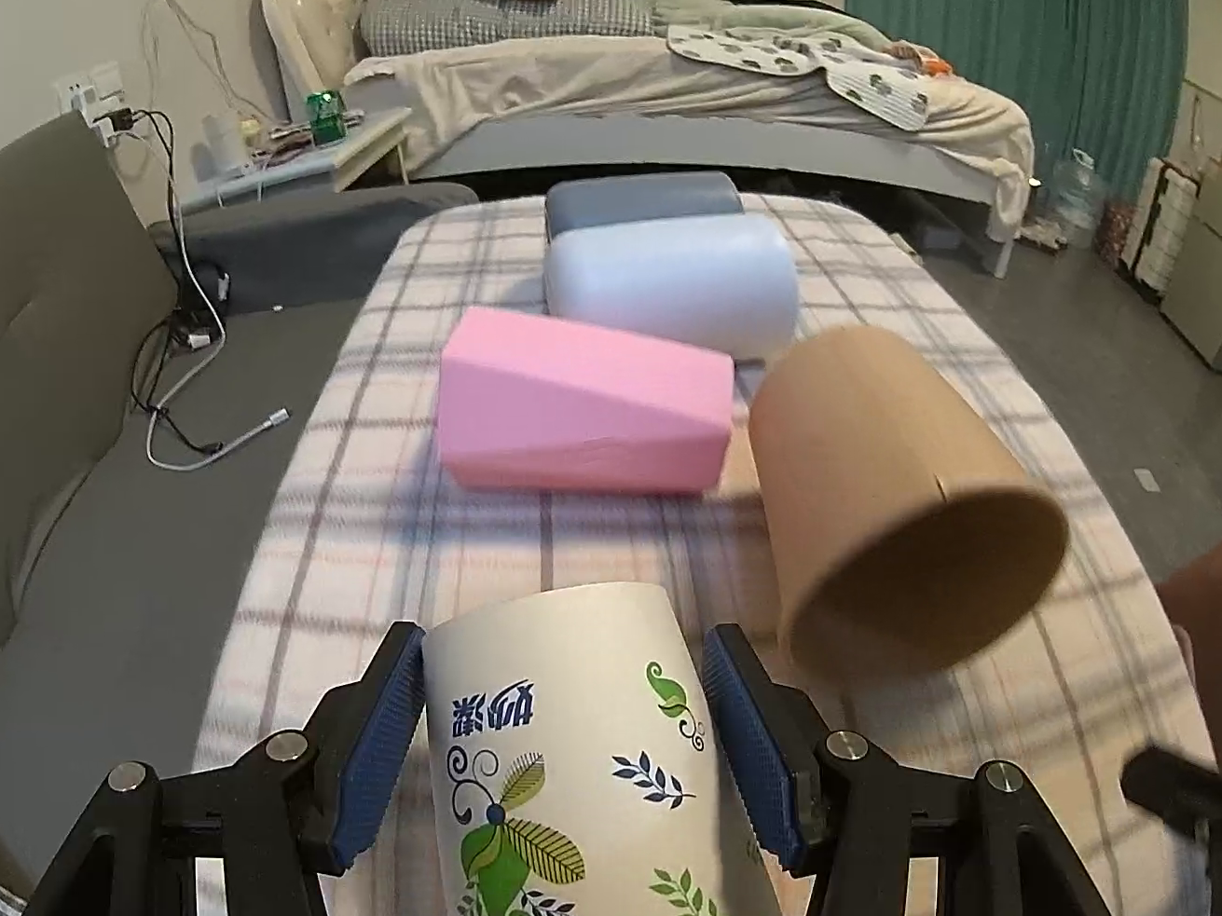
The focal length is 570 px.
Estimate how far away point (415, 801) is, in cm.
14.2
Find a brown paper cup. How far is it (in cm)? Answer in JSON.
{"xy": [913, 539], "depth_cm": 16.5}
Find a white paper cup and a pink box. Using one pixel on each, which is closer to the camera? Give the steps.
White paper cup: pixel (609, 892), depth ≈ 6.9 cm
Pink box: pixel (546, 403), depth ≈ 18.0 cm
Depths: 6.9 < 18.0
Closer to the camera: white paper cup
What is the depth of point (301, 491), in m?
0.228
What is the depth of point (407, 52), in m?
1.188
